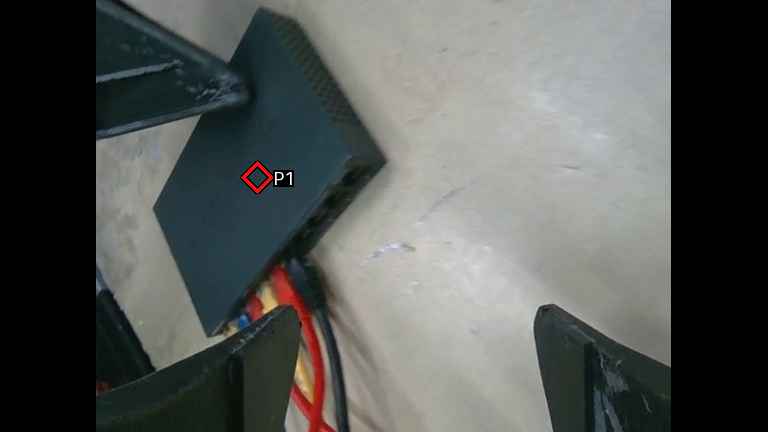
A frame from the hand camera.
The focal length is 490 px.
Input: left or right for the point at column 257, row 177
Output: left
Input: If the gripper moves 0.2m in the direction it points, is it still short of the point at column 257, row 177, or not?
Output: no
